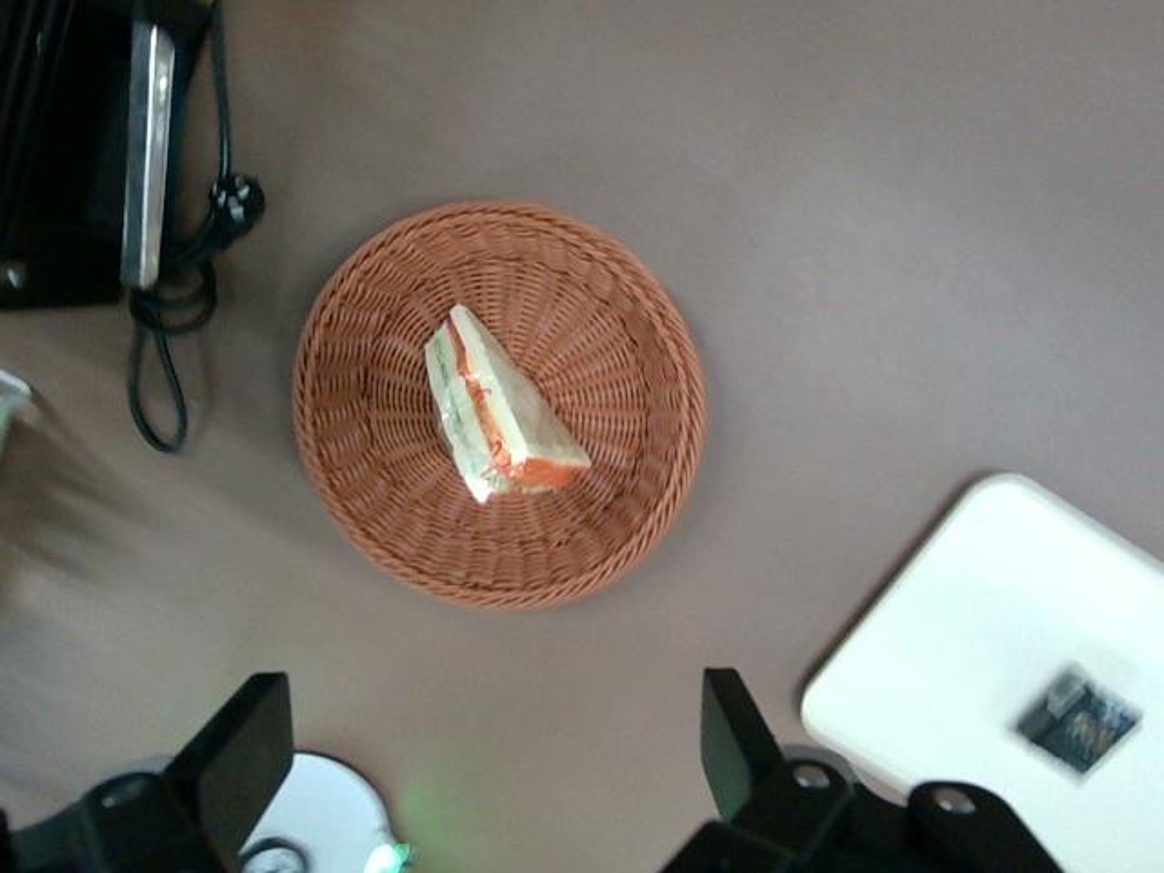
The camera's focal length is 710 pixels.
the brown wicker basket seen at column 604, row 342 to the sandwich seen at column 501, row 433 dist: 125 mm
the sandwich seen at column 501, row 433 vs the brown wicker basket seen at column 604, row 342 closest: the sandwich
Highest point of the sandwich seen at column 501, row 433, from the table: 124 mm
